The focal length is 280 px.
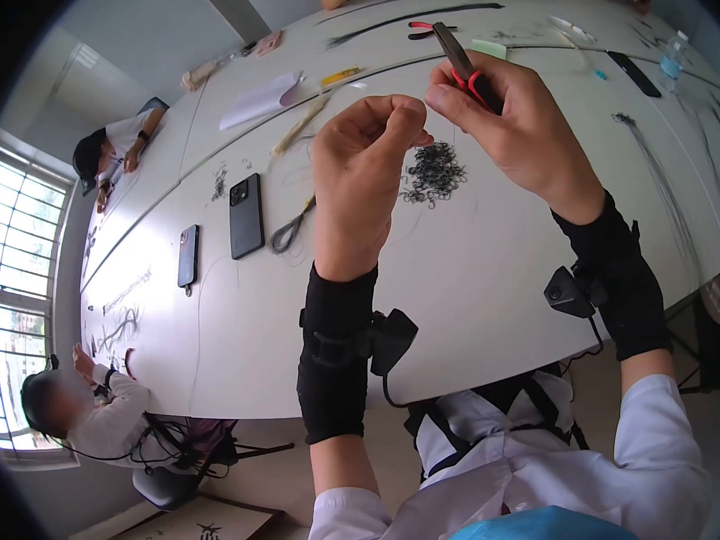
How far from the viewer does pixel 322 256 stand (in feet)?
0.625

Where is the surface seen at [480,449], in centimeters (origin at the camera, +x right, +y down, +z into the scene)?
(18.3, 28.1, 33.3)

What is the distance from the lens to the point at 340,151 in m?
0.170

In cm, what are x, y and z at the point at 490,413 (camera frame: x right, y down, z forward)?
(22.7, 25.3, 39.8)

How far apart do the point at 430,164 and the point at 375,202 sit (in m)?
0.271

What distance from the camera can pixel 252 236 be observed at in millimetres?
461

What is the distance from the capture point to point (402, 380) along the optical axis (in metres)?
0.354

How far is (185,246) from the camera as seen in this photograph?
53.2 cm

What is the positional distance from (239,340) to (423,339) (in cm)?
31.4

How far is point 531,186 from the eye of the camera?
13.8cm

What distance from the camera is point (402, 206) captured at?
38.8cm

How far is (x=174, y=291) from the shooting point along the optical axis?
533 mm

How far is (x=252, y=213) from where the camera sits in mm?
473

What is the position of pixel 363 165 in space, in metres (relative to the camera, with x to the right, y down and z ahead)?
(0.001, -0.064, 0.161)

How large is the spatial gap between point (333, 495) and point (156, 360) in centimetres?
59.4
